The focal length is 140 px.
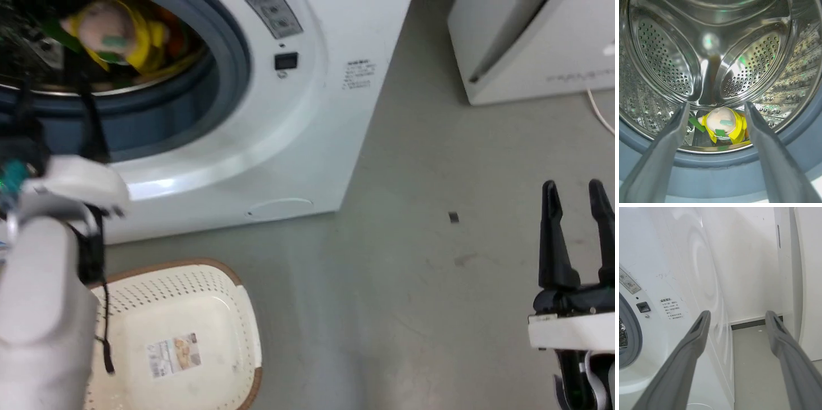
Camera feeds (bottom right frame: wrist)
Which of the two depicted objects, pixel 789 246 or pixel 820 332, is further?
pixel 820 332

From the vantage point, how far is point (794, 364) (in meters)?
0.066

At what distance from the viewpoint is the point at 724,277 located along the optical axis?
782 mm

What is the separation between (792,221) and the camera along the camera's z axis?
1.168ft

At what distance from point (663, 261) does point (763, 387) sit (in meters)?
0.590

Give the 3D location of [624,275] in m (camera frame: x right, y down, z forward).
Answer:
(-0.182, -0.064, 0.281)

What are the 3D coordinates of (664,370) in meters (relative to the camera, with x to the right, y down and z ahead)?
(-0.026, 0.029, 0.068)

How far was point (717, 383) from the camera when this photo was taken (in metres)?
0.397

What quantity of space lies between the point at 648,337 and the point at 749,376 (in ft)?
1.558

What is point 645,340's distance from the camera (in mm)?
360

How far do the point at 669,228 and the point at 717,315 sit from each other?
0.339m

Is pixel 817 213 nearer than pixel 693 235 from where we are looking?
Yes

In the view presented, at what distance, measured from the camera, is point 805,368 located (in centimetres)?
6.3

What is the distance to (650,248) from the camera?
0.235 metres

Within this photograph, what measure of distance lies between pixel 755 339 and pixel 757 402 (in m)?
0.353

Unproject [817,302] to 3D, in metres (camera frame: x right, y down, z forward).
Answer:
(0.317, -0.021, 0.420)

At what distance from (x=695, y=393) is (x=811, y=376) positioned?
0.444 metres

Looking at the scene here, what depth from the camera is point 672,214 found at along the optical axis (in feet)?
0.970

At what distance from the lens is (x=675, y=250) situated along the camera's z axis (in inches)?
10.92

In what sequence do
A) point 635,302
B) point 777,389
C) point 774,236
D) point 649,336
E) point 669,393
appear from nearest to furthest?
1. point 669,393
2. point 635,302
3. point 649,336
4. point 777,389
5. point 774,236

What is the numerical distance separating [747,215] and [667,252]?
568 mm

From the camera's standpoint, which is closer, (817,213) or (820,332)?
(817,213)

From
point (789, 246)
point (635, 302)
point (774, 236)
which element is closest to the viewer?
point (635, 302)
